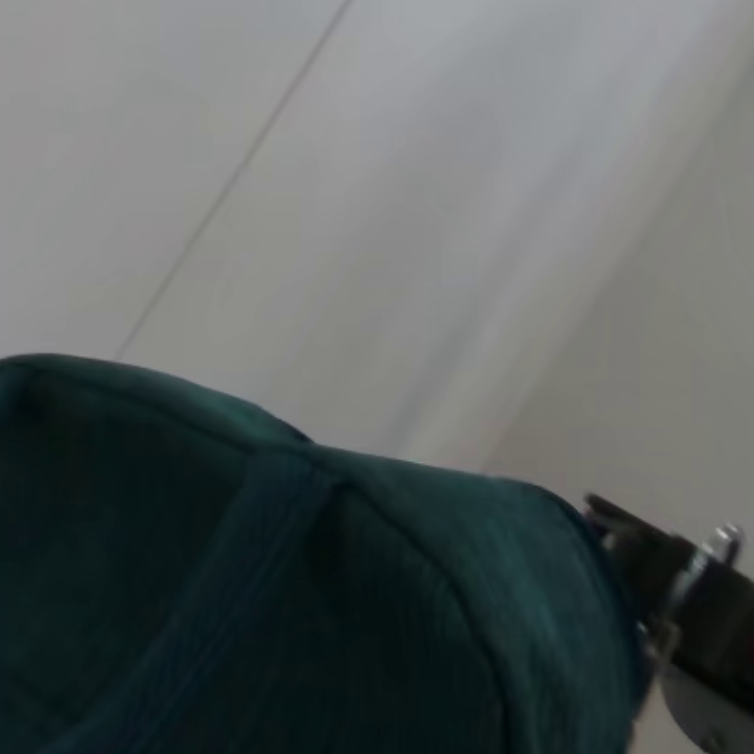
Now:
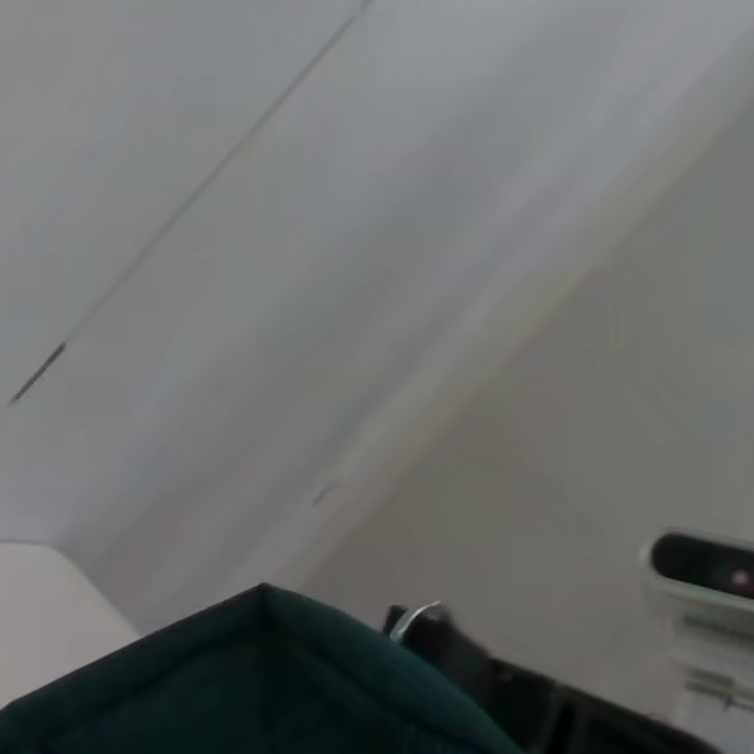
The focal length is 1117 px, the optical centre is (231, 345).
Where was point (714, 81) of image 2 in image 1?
[682, 76]
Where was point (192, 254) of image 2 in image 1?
[207, 285]
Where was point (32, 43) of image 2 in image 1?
[35, 105]
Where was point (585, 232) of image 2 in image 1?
[589, 237]
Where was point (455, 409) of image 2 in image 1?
[499, 429]
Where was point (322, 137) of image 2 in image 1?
[306, 164]
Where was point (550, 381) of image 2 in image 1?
[588, 388]
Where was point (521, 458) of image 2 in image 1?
[574, 468]
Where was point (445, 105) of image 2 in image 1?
[416, 124]
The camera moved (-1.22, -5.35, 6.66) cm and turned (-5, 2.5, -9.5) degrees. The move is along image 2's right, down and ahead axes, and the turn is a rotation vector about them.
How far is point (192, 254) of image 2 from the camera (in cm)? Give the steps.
Same point in image 1: (207, 285)
Lens distortion: small
Without the rotation = (207, 285) rotated by (5, -2.5, 9.5) degrees = (176, 180)
Parallax in y = 180 − 254 = -74 px
Pixels from centre = 180 − 345 = -165 px
Depth = (focal length × move down − pixels from centre × move ahead) ÷ parallax = (1117 × (-5.35) − (-165) × 6.66) ÷ (-74) = (-5975.95 − (-1098.9)) ÷ (-74) = -4877.05 ÷ (-74) = 65.9 cm
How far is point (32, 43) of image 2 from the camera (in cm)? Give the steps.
Same point in image 1: (35, 105)
Lens distortion: small
Without the rotation = (35, 105) rotated by (5, -2.5, 9.5) degrees = (31, -36)
Parallax in y = -36 − 43 = -79 px
Pixels from centre = -36 − 345 = -381 px
Depth = (focal length × move down − pixels from centre × move ahead) ÷ parallax = (1117 × (-5.35) − (-381) × 6.66) ÷ (-79) = (-5975.95 − (-2537.46)) ÷ (-79) = -3438.49 ÷ (-79) = 43.5 cm
